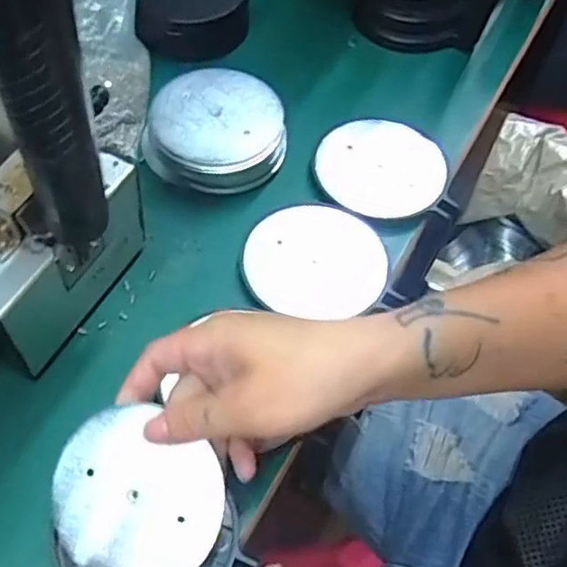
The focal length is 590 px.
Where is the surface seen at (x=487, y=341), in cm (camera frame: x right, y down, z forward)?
(9.9, 3.0, 30.8)

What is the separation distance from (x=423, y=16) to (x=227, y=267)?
0.973 ft

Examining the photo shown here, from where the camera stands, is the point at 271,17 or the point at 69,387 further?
the point at 271,17

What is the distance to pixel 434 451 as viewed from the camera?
1.655ft

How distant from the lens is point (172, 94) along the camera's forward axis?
443 millimetres

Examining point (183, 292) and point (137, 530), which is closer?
point (137, 530)

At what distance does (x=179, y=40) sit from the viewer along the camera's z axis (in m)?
0.502

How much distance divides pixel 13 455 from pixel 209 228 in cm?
20.4

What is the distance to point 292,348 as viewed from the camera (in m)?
0.275

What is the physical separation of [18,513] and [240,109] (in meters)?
0.311

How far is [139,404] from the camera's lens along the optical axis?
0.299 meters

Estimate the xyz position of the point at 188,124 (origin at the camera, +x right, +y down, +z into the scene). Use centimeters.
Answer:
(-7.0, -11.3, 43.1)

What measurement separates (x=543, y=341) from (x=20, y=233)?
0.913ft

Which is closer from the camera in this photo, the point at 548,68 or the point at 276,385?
the point at 276,385

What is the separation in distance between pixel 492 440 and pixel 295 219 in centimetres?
24.9

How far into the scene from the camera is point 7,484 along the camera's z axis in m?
0.312

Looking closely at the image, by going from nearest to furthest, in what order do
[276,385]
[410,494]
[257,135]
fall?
[276,385], [257,135], [410,494]

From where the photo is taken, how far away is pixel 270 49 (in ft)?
1.755

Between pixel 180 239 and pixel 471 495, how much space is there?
0.307 meters

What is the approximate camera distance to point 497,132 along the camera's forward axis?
2.382 ft

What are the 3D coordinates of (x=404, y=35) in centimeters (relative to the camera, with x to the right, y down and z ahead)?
(9.8, -20.8, 55.2)

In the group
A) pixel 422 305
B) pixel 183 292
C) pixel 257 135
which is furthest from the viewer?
pixel 257 135

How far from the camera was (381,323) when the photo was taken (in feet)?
0.952
